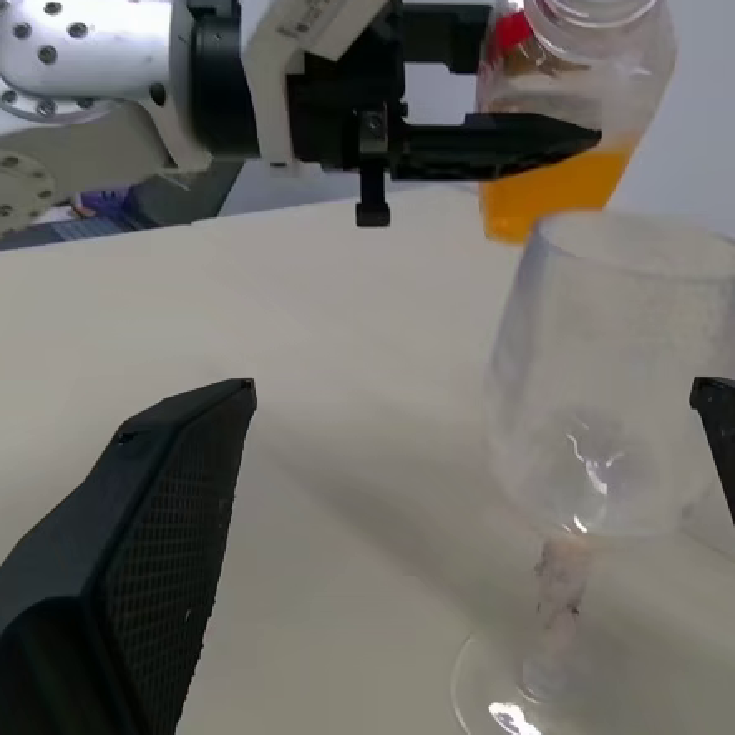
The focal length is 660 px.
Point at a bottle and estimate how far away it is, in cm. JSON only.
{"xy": [579, 37], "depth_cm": 18.8}
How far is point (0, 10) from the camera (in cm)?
20.5
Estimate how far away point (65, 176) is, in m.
0.22
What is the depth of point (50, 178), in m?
0.22
